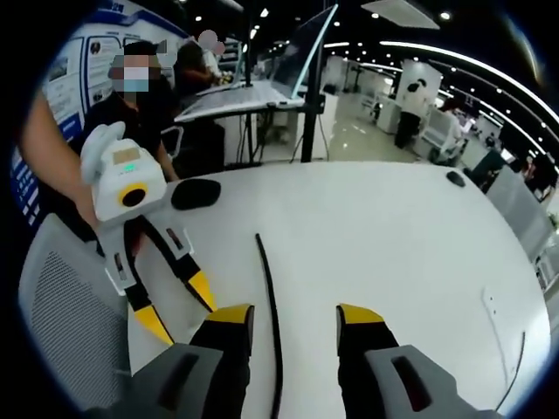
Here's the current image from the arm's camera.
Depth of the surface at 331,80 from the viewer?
391.3 cm.
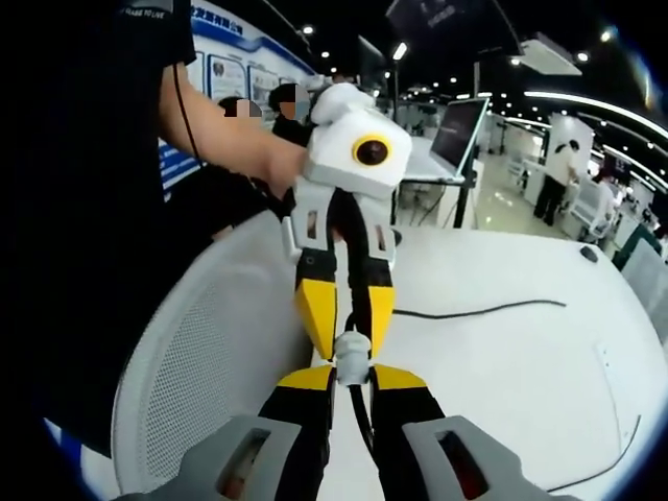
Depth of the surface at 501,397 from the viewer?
20.4 cm.
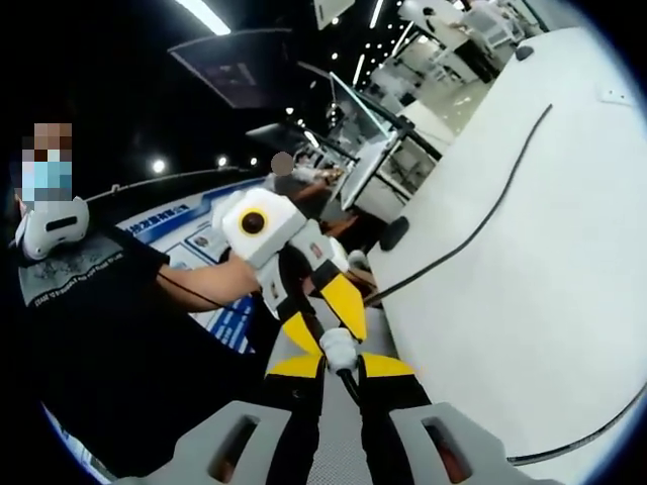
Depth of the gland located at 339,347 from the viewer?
11.3 cm.
